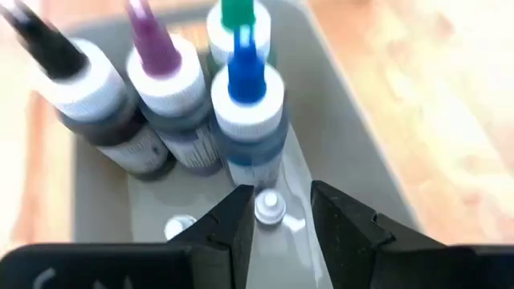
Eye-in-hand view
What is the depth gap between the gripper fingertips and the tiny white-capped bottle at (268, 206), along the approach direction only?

about 1.4 cm

